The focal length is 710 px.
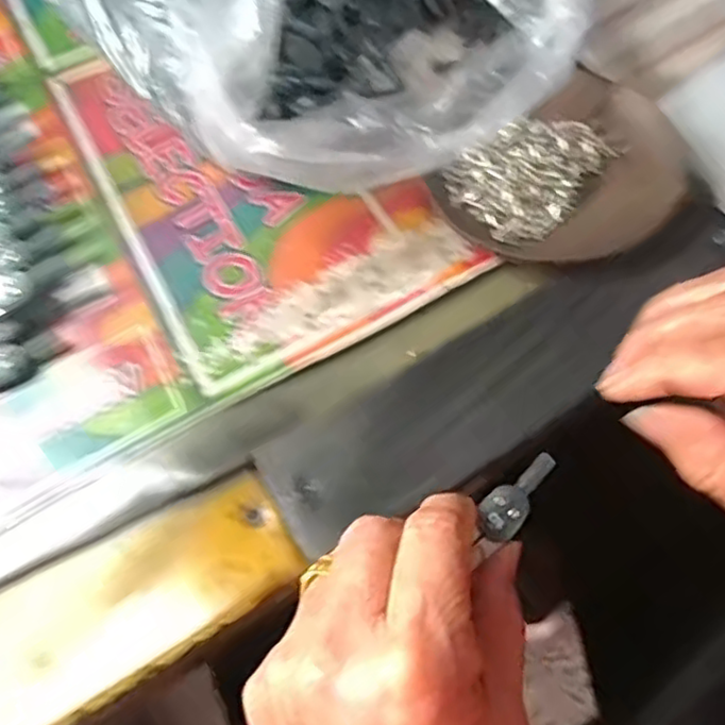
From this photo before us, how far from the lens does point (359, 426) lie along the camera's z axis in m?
0.282

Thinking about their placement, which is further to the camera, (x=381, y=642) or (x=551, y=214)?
(x=551, y=214)

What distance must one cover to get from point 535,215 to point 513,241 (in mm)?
16

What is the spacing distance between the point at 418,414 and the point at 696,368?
0.111m

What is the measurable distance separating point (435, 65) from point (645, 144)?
4.68 inches

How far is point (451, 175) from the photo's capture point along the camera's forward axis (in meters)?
0.320

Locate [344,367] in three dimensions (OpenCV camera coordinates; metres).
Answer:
(-0.007, 0.001, 0.296)

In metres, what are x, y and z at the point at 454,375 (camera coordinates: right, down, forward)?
(0.038, 0.005, 0.290)

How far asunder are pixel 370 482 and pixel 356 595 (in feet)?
0.262

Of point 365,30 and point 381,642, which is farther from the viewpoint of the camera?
point 365,30

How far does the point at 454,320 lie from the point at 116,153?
0.194 meters

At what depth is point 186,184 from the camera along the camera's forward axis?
0.345 m

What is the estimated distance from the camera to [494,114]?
1.033ft

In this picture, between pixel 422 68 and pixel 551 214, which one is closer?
pixel 551 214

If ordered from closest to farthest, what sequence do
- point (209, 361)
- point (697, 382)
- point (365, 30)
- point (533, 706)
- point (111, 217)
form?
point (697, 382) → point (209, 361) → point (111, 217) → point (365, 30) → point (533, 706)

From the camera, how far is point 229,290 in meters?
0.317

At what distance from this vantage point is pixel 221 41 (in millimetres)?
273

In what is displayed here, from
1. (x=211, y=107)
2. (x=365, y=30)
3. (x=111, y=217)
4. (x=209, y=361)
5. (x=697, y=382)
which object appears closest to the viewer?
(x=697, y=382)

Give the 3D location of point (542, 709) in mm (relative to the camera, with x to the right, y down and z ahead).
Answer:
(110, 208, 446)

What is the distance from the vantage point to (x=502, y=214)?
1.004 feet

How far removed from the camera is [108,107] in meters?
0.370

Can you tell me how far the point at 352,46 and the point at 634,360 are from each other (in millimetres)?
242

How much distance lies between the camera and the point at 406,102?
0.333 m
